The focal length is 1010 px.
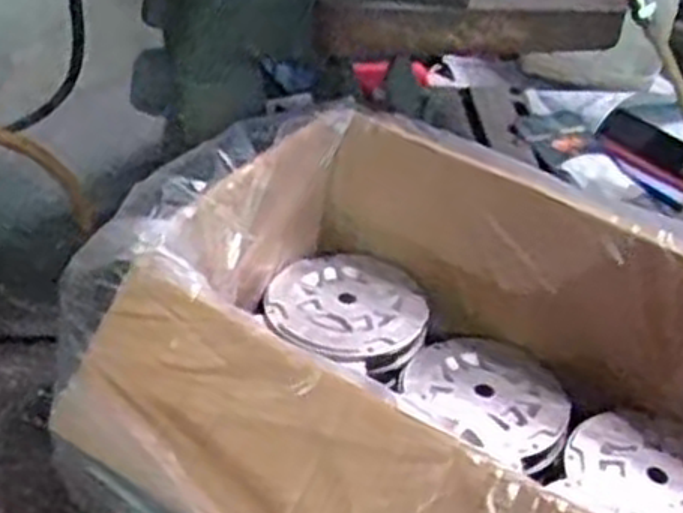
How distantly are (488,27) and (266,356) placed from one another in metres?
0.337

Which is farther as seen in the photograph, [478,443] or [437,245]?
[437,245]

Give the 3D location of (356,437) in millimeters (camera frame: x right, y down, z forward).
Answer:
(9, 108, 614)

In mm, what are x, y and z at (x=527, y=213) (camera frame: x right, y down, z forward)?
(149, -34, 803)

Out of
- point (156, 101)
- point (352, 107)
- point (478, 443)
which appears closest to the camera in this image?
point (478, 443)

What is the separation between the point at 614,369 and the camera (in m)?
0.828

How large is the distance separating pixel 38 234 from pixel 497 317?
46.5 centimetres

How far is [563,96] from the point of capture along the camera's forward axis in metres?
1.158

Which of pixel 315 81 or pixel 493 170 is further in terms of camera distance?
pixel 315 81

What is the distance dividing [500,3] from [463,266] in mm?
226

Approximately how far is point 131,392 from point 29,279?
0.364 meters

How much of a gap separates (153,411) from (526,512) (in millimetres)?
245

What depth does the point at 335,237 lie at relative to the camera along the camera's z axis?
0.903 meters

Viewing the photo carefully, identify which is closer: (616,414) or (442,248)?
(616,414)

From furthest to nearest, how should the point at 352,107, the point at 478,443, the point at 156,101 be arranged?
the point at 156,101 → the point at 352,107 → the point at 478,443

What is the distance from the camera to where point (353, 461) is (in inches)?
24.11

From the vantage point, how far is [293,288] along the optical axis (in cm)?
87.9

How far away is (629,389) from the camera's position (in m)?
0.831

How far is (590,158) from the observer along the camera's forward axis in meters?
1.084

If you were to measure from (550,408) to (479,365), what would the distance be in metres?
0.069

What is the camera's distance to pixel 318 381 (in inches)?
24.71

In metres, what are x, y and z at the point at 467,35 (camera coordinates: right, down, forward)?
(0.102, -0.180, 0.812)

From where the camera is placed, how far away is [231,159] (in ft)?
2.581
